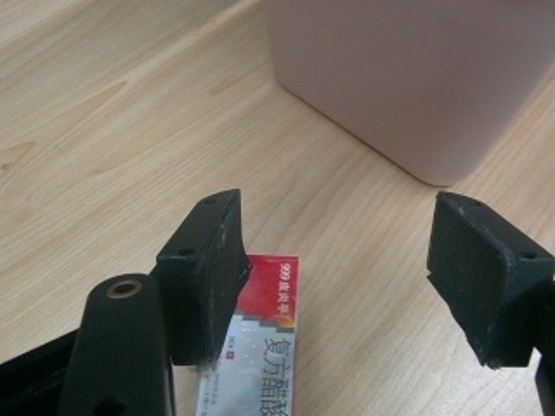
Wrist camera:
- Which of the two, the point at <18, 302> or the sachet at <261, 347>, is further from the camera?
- the point at <18, 302>
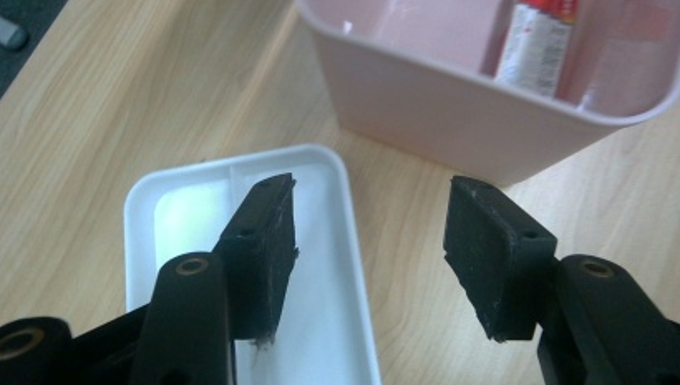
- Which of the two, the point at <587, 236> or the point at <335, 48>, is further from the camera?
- the point at <587, 236>
